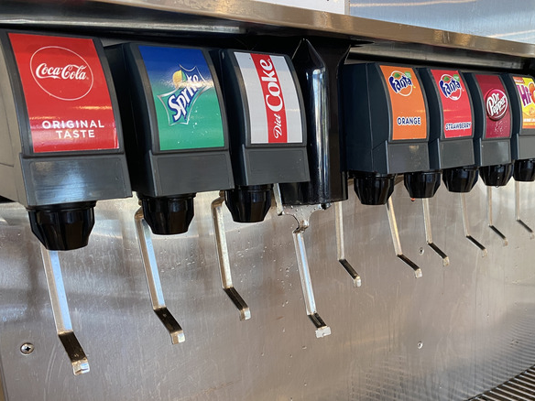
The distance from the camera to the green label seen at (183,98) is 61 cm.
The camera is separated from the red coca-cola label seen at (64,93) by 55 cm.
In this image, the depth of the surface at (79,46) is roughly 57 cm.
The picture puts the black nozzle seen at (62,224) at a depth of 58 cm.
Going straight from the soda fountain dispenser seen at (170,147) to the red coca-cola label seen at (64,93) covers 9 cm.
